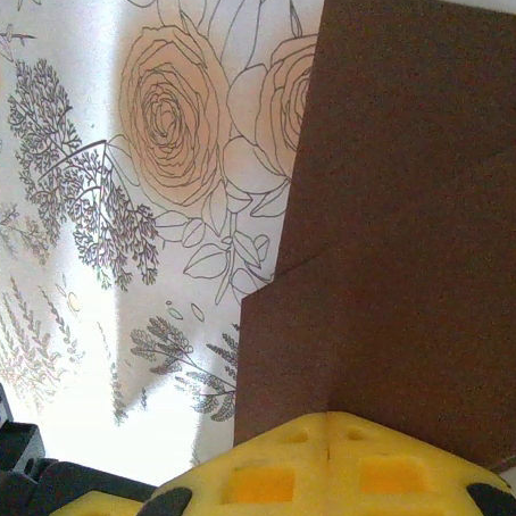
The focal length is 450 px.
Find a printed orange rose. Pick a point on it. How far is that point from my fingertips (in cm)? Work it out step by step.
Where the fingertips would meet: pixel (328, 435), depth ≈ 9.3 cm
Printed orange rose: pixel (174, 88), depth ≈ 9.6 cm
Ahead = object depth − fingertip depth = 9.6 − 9.3 = 0.3 cm
Right of the fingertips ≈ -3.3 cm
Down from the fingertips ≈ -7.4 cm
Total distance = √(ahead² + right² + down²) = √(0.3² + (-3.3)² + (-7.4)²) = 8.1 cm
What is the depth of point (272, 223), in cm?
8.9
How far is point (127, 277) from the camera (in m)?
0.13
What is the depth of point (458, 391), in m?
0.07
